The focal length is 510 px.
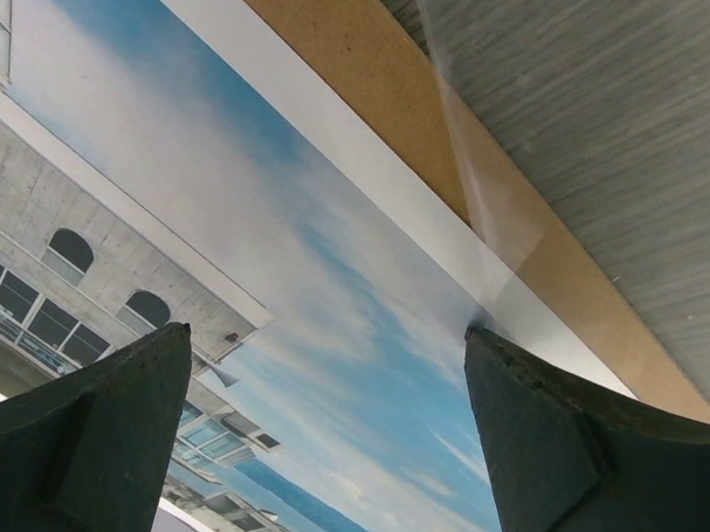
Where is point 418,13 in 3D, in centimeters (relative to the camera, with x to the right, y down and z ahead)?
(1.3, -5.3, 10.6)

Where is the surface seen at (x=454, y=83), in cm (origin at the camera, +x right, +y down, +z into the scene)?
(2.2, -4.0, 11.3)

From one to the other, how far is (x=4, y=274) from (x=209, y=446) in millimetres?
122

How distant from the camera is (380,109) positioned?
4.64 inches

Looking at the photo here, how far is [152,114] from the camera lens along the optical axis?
0.135 m

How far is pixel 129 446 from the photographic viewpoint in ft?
0.336

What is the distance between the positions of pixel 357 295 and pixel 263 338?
46mm

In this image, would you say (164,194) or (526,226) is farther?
(164,194)

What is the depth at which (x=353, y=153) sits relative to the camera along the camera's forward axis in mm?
127

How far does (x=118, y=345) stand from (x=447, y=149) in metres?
0.168

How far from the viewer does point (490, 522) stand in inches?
8.58

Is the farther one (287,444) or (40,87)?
(287,444)

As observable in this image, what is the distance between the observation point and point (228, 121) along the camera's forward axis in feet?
0.428

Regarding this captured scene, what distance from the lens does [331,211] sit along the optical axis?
0.139 m

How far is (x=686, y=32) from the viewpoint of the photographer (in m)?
0.096

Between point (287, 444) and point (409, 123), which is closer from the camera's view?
point (409, 123)

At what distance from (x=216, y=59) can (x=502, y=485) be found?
12.2 centimetres
